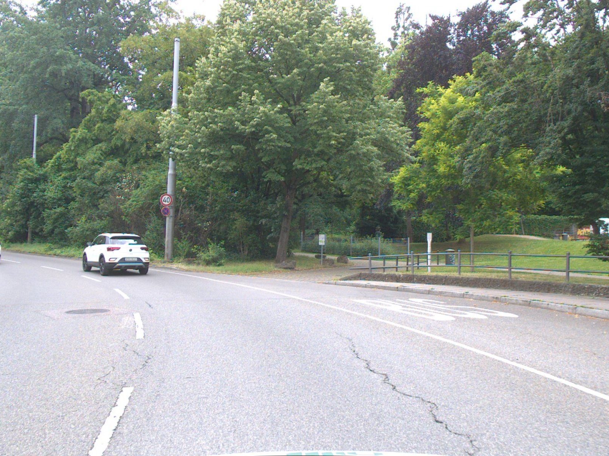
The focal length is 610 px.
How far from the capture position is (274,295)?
16.0 meters

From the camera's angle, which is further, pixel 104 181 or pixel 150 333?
pixel 104 181

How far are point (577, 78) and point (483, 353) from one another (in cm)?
1154

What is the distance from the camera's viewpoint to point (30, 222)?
146 ft

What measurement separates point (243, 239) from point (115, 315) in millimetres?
21334

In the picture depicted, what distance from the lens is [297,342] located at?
28.7 feet

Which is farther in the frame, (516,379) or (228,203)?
(228,203)

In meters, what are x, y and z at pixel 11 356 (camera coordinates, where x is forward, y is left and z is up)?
(7.96, 3.79, -1.59)

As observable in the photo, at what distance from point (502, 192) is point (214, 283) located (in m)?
11.6

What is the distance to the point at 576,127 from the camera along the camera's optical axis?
56.3 ft

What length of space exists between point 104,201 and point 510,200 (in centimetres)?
2367

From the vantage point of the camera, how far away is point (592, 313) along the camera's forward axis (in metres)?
11.6

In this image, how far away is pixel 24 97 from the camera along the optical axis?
47.2 m

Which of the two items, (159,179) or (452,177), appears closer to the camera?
(452,177)

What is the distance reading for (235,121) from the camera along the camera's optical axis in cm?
2616

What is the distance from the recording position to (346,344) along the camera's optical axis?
8.60 m

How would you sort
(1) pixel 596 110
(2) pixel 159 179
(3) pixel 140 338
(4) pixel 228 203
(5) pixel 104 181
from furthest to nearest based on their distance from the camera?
(5) pixel 104 181 → (4) pixel 228 203 → (2) pixel 159 179 → (1) pixel 596 110 → (3) pixel 140 338

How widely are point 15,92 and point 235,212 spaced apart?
2567 cm

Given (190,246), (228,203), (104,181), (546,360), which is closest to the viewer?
(546,360)

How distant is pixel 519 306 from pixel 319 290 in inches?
230

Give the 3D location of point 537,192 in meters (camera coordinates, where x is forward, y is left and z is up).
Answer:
(23.91, -9.04, 1.32)

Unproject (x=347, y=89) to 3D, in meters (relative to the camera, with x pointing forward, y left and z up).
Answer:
(26.73, -1.87, 5.74)

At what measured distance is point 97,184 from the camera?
39667 millimetres
